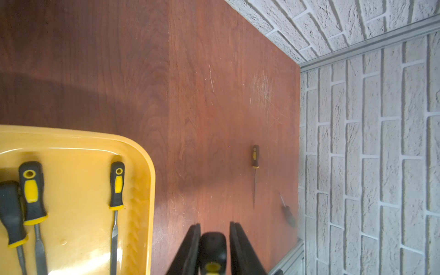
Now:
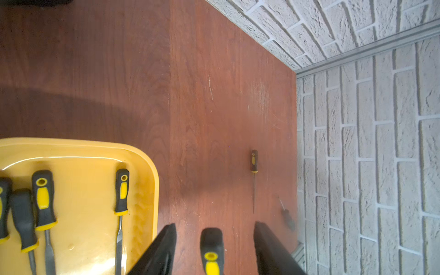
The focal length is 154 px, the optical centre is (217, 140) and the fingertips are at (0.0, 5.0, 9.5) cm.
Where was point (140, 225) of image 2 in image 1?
[136, 220]
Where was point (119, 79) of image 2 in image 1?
[114, 67]
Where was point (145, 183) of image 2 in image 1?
[141, 177]
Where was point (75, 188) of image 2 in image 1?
[66, 181]
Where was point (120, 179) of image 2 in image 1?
[115, 173]
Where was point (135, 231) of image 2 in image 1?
[131, 226]
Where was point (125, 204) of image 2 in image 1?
[120, 199]
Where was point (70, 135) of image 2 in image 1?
[61, 125]
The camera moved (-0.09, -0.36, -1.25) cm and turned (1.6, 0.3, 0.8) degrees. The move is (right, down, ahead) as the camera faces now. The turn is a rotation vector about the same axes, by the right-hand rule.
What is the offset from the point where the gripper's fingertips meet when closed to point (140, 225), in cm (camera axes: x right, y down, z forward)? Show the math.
Same point in image 1: (136, 220)
Lens distortion: small
Without the rotation = (136, 220) rotated by (-1.6, -0.3, -0.8) degrees = (135, 227)
Parallax in x = 135 − 140 = -5 px, too small to triangulate
Depth by eye ≈ 23.0 cm
Right of the camera ≈ -11.5 cm
Down from the camera ≈ 11.9 cm
Offset = (right, down, depth) − fingertips = (-11.5, 11.9, 23.0) − (0.0, 5.0, 9.5) = (-11.5, 6.9, 13.5) cm
Between the fingers? no
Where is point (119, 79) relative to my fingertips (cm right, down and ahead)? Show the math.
Same point in image 1: (114, 67)
Lens distortion: small
Without the rotation = (114, 67) rotated by (-1.6, -0.3, -0.8) degrees = (113, 73)
Parallax in x = 113 − 119 = -6 px, too small to triangulate
Depth by eye ≈ 23.6 cm
Right of the camera ≈ -15.0 cm
Down from the camera ≈ -8.8 cm
Offset = (right, down, depth) − fingertips = (-15.0, -8.8, 23.6) − (0.0, 5.0, 9.5) = (-15.0, -13.8, 14.1) cm
Between the fingers? no
